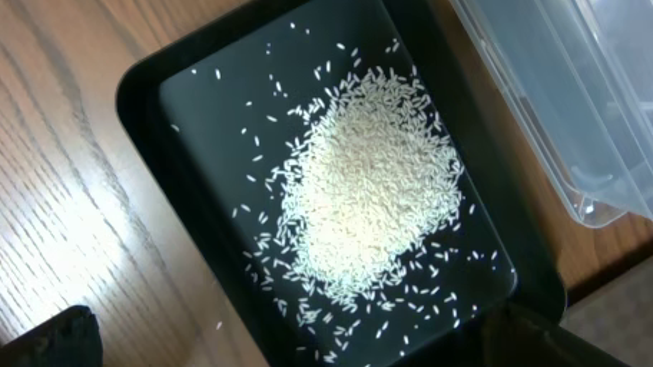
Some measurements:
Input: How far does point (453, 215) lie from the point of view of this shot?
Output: Looks like 33.2 centimetres.
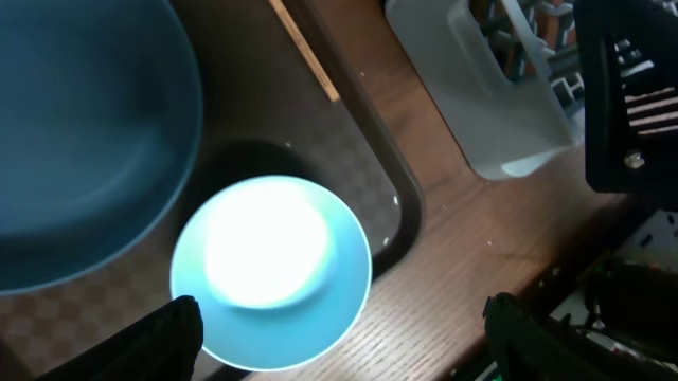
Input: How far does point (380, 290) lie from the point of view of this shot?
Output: Looks like 27.7 centimetres.
